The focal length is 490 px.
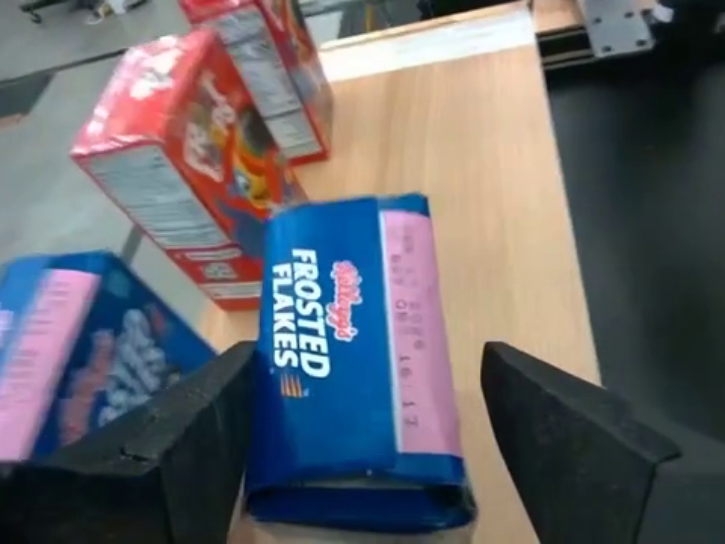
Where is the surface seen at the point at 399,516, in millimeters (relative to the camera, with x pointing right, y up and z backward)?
(7, -48, -97)

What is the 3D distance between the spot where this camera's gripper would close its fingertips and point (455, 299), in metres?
0.135

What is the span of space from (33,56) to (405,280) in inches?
151.74

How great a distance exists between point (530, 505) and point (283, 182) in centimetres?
20.3

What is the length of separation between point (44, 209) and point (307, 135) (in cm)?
219.2

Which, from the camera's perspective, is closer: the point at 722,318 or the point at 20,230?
the point at 722,318

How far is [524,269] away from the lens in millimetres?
239

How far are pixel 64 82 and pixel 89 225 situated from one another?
4.453ft

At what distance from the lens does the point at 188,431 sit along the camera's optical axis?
0.207 feet

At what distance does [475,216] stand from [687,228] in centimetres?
23.2

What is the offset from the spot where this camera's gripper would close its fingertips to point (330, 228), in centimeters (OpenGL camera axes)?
(-1.0, 3.0, -0.4)

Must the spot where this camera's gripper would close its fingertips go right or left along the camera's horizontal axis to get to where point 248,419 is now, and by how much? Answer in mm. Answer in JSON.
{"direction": "left", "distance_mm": 24}

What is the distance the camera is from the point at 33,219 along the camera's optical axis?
199.5 cm

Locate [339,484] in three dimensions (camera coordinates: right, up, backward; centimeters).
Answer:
(-0.5, -4.0, -9.2)

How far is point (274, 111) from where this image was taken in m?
0.283

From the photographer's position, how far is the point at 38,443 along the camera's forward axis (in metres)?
0.104

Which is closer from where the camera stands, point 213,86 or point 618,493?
point 618,493

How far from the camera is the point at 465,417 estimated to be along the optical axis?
205 millimetres

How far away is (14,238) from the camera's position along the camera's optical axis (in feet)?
6.425

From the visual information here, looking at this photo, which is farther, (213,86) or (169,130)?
(213,86)

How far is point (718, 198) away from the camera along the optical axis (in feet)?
1.322

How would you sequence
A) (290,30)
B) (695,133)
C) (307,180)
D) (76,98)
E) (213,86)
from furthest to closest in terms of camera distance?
1. (76,98)
2. (695,133)
3. (307,180)
4. (290,30)
5. (213,86)

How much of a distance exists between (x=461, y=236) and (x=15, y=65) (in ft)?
12.493

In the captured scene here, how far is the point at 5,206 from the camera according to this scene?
2111 millimetres

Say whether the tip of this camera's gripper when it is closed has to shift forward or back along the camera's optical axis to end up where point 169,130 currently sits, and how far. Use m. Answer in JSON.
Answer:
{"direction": "forward", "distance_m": 0.061}

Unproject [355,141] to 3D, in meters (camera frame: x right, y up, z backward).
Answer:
(-0.005, 0.086, -0.323)

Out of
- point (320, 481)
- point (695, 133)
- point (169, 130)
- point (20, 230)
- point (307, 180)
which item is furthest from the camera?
point (20, 230)
